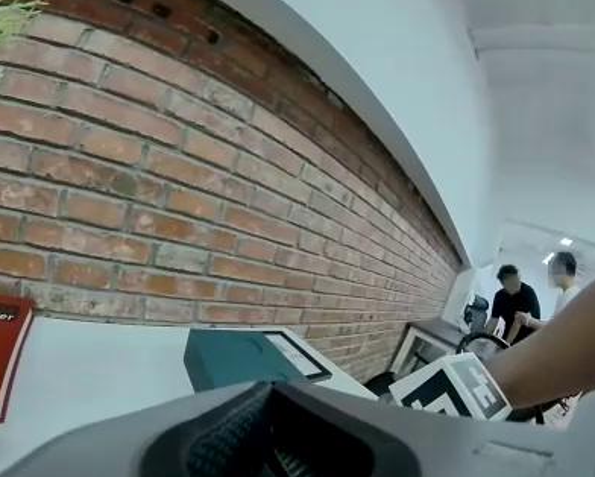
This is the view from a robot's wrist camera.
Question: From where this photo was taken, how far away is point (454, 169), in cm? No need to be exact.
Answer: About 109 centimeters from the camera.

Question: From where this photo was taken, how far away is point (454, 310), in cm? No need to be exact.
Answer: About 240 centimeters from the camera.

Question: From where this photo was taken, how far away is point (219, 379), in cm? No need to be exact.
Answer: About 25 centimeters from the camera.

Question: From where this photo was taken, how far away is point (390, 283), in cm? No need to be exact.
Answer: About 116 centimeters from the camera.

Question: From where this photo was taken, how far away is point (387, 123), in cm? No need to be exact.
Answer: About 65 centimeters from the camera.

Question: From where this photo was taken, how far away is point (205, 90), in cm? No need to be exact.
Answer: About 41 centimeters from the camera.

